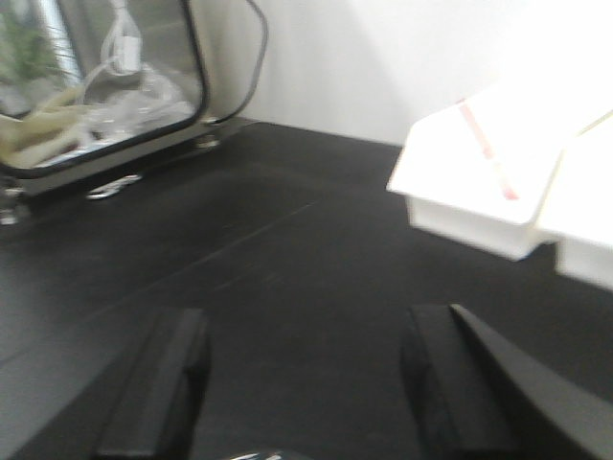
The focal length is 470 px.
**How far back from the lens is pixel x=212, y=142?
1) 95.9 centimeters 2) 32.9 centimeters 3) 56.2 centimeters 4) 163.5 centimeters**
1

**How far does the camera sit from pixel x=341, y=67?
1) 82.6 centimeters 2) 354.5 centimeters 3) 171.1 centimeters 4) 734.2 centimeters**
1

**What's the distance from my viewpoint to pixel x=318, y=275?
1) 31.2 centimeters 2) 48.6 centimeters 3) 118.4 centimeters 4) 75.9 centimeters**
2

**What is the distance between the camera and pixel x=578, y=300?
1) 38.9 centimeters 2) 97.1 centimeters 3) 153.4 centimeters 4) 61.4 centimeters**
1

